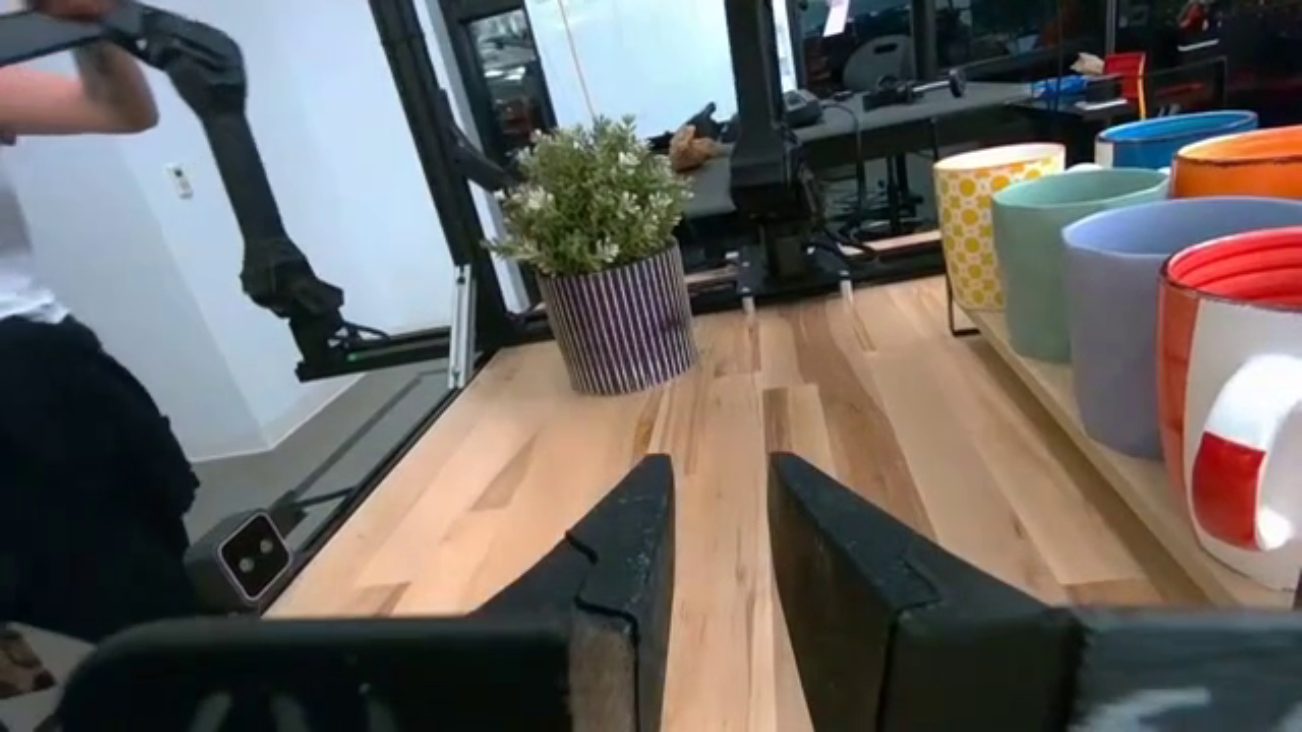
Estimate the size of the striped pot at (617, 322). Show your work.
Physical size ≈ 12.7 cm
Edges: (556, 340), (690, 306)
Apparent size = √((690 − 556)² + (340 − 306)²) = 138 px
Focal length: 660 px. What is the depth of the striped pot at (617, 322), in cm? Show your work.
Distance from the camera = focal length × physical size ÷ apparent size = 660 × 12.7 ÷ 138 = 60.7 cm
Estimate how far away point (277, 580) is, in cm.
42.2
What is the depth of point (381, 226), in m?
2.827
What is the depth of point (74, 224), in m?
2.233
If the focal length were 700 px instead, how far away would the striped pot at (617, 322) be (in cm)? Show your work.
Distance from the camera = focal length × physical size ÷ apparent size = 700 × 12.7 ÷ 138 = 64.4 cm
